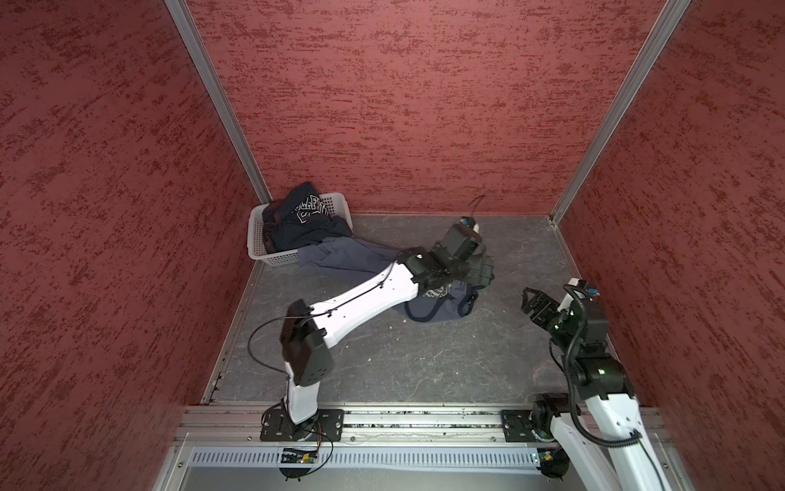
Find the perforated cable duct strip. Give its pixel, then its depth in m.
(200, 458), 0.708 m
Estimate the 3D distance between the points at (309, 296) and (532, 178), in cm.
92.6
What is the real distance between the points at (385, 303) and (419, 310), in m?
0.467
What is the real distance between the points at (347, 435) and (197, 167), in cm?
81.3
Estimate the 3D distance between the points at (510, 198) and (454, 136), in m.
0.391
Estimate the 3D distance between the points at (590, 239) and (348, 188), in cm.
92.4
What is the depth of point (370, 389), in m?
0.811
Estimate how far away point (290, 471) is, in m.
0.728
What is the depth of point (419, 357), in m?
0.869
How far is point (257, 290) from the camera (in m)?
1.026
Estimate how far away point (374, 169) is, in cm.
109.3
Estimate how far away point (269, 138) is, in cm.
100.8
